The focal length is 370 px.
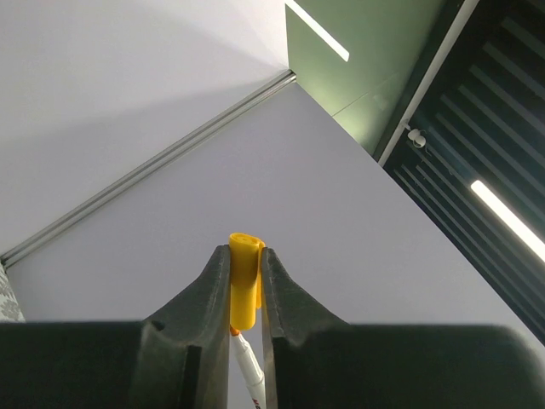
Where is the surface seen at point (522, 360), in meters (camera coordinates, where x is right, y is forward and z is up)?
(0.022, 0.033, -0.014)

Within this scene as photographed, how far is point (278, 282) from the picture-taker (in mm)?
103

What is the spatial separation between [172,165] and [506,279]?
2.884 meters

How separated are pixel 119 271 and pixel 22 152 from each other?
366mm

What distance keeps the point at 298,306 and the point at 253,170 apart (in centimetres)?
92.5

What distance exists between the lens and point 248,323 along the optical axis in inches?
5.81

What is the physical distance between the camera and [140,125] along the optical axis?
869 millimetres

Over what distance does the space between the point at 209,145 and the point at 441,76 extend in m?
1.772

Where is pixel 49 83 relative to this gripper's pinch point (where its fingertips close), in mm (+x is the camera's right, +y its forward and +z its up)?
(-392, 489, 238)

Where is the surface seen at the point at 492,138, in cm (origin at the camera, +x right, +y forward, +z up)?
(131.5, 224.6, 39.5)

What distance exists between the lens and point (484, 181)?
2514 millimetres

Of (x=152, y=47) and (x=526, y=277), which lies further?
(x=526, y=277)

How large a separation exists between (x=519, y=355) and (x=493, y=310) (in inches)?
38.26

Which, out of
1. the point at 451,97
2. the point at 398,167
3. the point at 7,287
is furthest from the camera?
the point at 398,167

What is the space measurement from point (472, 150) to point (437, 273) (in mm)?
1869

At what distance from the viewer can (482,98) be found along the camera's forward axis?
214.0 centimetres

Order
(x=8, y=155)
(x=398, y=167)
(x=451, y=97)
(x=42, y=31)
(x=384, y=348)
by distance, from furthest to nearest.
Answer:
(x=398, y=167) → (x=451, y=97) → (x=8, y=155) → (x=42, y=31) → (x=384, y=348)

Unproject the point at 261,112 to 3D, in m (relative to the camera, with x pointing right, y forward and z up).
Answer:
(-0.032, 1.060, 0.267)

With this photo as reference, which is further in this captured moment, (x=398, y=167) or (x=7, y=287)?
(x=398, y=167)

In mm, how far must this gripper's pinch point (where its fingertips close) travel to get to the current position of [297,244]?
788

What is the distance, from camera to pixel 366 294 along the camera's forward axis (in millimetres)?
879

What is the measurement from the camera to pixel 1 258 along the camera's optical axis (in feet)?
3.017

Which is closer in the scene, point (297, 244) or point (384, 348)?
point (384, 348)

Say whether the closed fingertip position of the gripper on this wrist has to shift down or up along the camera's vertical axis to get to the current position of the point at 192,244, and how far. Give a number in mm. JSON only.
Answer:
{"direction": "down", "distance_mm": 83}

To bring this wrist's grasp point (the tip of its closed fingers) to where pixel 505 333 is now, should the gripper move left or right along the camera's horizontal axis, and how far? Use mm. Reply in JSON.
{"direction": "right", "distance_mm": 31}

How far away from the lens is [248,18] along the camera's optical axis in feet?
2.659

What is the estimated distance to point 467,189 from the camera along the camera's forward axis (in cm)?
269.7
